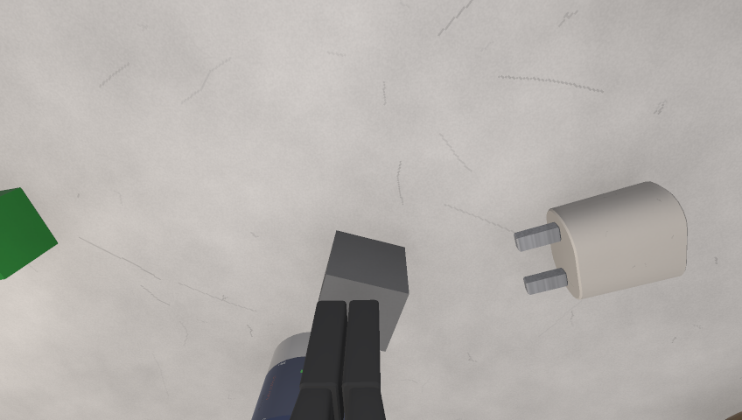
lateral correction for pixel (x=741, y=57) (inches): 5.0 to the right
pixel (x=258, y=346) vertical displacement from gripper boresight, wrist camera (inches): 2.3 down
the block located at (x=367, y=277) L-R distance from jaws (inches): 0.2 to the right
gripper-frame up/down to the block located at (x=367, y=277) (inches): 0.3 up
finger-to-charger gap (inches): 3.6
